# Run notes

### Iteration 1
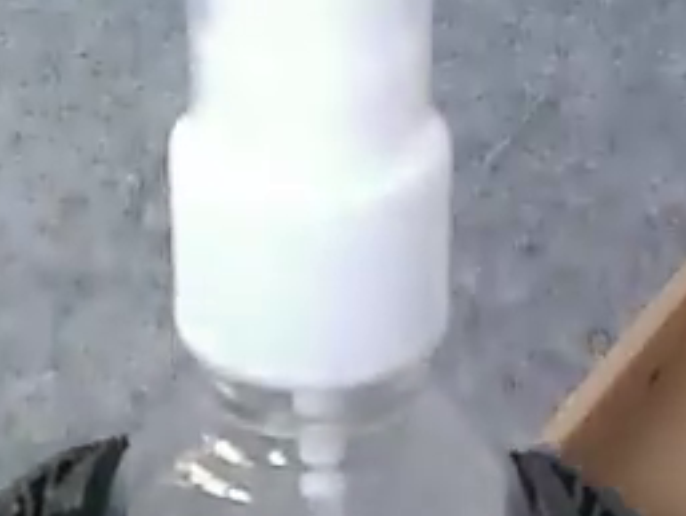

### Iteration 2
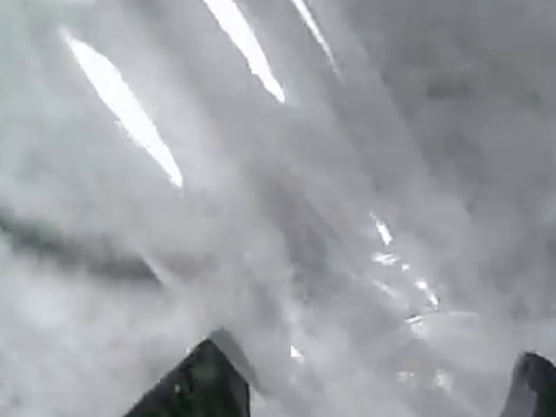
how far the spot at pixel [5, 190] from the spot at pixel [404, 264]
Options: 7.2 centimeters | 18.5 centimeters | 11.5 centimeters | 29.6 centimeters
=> 7.2 centimeters
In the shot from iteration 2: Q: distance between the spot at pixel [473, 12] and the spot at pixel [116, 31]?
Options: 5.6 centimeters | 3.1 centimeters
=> 5.6 centimeters
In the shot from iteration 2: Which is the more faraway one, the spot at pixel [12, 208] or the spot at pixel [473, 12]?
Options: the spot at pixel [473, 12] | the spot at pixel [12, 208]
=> the spot at pixel [12, 208]
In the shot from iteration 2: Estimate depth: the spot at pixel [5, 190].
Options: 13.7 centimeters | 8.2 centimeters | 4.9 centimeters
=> 13.7 centimeters
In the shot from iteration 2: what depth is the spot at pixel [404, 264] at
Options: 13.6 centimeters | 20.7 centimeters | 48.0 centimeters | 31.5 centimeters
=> 13.6 centimeters
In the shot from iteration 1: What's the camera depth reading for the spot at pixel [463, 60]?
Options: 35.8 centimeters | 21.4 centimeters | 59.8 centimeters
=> 35.8 centimeters
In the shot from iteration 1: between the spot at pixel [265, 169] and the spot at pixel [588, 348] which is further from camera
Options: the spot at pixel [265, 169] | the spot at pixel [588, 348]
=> the spot at pixel [588, 348]
